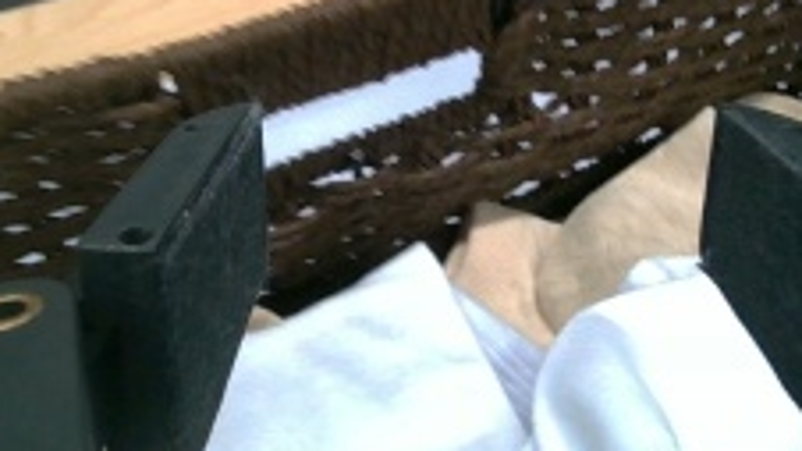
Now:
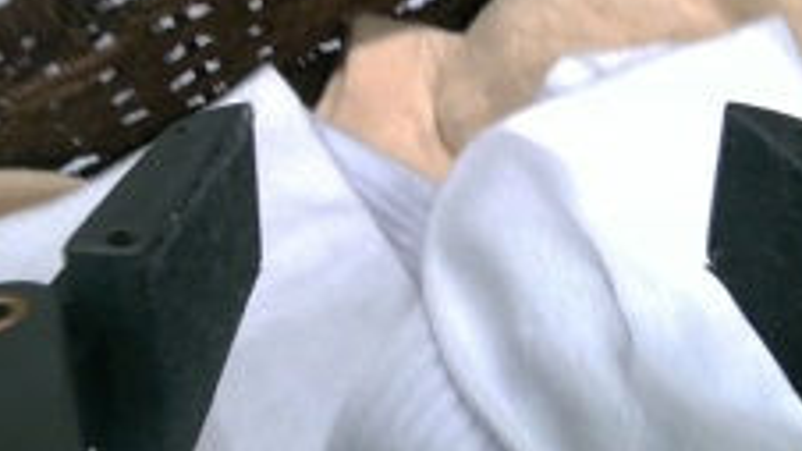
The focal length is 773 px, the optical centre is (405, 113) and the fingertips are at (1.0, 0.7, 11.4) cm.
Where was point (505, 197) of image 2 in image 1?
[599, 366]
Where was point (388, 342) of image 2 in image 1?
out of view
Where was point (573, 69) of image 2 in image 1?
[650, 270]
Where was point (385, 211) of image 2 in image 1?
[500, 365]
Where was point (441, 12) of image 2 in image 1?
[541, 202]
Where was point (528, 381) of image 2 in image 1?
out of view
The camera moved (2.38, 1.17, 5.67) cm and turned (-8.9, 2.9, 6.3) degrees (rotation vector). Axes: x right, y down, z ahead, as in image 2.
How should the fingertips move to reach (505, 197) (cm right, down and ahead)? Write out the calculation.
Match in image 1: (599, 366)
Lens distortion: small
With the camera's turn undone = (599, 366) rotated by (8.9, -2.9, -6.3) degrees = (571, 217)
Disparity in x = 571 - 505 = 66 px
Pixels from centre = 571 - 405 = 166 px
Depth = (focal length · move right - pixels from centre · move ahead) / disparity = (773 · 2.38 - 166 · 5.67) / 66 = (1839.74 - 941.22) / 66 = 898.52 / 66 = 13.6 cm
Right of the camera = (x - centre x) · depth / focal length = (505 - 405) · 13.6 / 773 = 1.8 cm
Down from the camera = (y - centre y) · depth / focal length = (197 - 113) · 13.6 / 773 = 1.5 cm
Offset = (right, down, depth) - fingertips = (1.8, 1.5, 13.6) - (1.0, 0.7, 11.4) = (0.8, 0.8, 2.2) cm
Between the fingers? no
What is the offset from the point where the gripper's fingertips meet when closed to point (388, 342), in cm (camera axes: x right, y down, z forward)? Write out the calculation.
Match in image 1: out of view, so can't triangulate
Depth by eye ≈ 12.5 cm
Right of the camera = (x - centre x) · depth / focal length = (388 - 405) · 12.5 / 773 = -0.3 cm
Down from the camera = (y - centre y) · depth / focal length = (342 - 113) · 12.5 / 773 = 3.7 cm
Offset = (right, down, depth) - fingertips = (-0.3, 3.7, 12.5) - (1.0, 0.7, 11.4) = (-1.3, 3.0, 1.1) cm
Between the fingers? no
